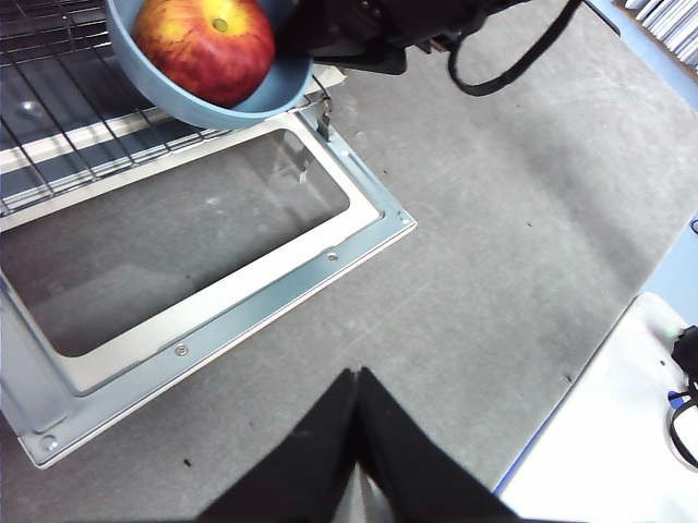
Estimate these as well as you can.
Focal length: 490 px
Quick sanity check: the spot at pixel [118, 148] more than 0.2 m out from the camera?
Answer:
Yes.
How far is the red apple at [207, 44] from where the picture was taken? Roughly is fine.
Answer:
0.27 m.
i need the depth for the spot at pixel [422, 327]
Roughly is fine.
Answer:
0.41 m.
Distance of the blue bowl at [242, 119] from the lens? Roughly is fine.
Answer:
0.28 m.
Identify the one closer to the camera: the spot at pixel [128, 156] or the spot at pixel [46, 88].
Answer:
The spot at pixel [128, 156].
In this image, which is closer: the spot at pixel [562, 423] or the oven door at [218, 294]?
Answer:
The oven door at [218, 294].
